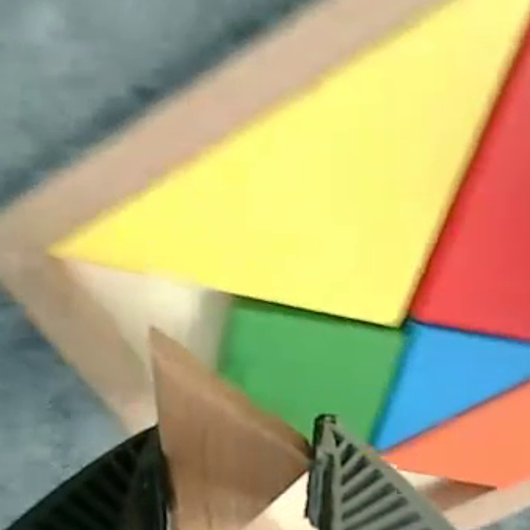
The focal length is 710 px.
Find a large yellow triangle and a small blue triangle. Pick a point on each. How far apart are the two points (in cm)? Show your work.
Large yellow triangle: pixel (312, 209), depth ≈ 12.9 cm
Small blue triangle: pixel (452, 370), depth ≈ 14.5 cm
Difference in the image plane ≈ 4.3 cm
Depth difference = 14.5 - 12.9 = 1.6 cm
Total distance = √(difference in the image plane² + depth difference²) = √(4.3² + 1.6²) = 4.6 cm
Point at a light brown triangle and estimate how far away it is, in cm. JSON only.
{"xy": [232, 453], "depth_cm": 11.8}
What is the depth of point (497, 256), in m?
0.13
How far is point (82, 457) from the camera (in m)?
0.17
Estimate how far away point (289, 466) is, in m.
0.12
